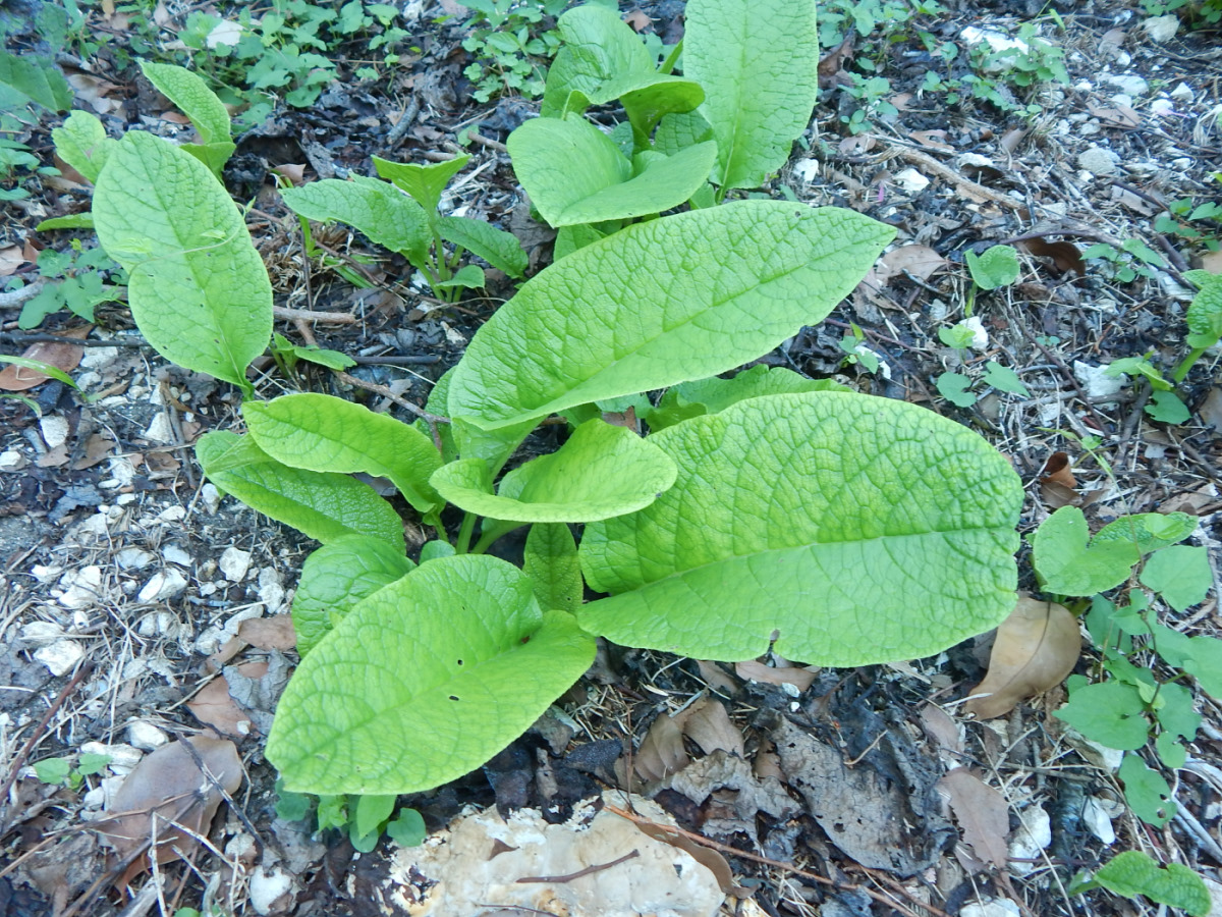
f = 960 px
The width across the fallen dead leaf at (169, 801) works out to 4.2 cm.
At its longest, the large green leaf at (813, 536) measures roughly 18.7 cm.
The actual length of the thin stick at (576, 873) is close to 5.3 cm.
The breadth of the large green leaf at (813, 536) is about 11.5 cm.
